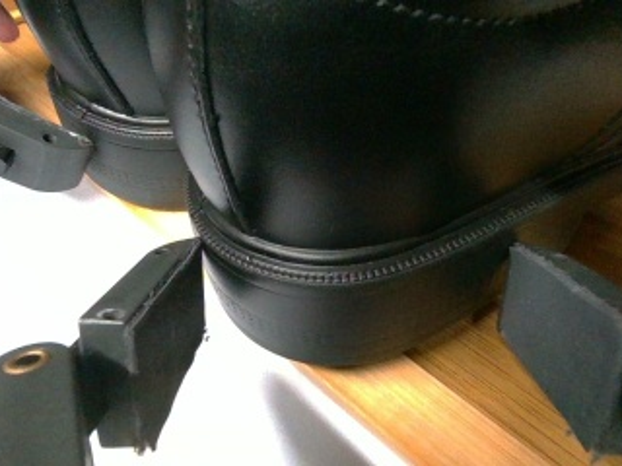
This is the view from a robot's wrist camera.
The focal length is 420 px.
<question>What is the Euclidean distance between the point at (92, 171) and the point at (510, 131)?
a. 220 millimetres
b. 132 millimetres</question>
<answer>b</answer>
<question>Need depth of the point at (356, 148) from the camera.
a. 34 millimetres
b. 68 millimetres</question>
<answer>b</answer>
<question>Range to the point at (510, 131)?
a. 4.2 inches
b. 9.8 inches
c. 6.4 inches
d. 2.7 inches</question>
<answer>d</answer>
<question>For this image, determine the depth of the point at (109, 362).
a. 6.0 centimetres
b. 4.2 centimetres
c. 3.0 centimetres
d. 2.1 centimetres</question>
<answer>a</answer>
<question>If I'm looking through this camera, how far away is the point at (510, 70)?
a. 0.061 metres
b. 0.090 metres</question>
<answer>a</answer>
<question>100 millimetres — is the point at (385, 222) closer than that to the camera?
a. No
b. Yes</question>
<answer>b</answer>
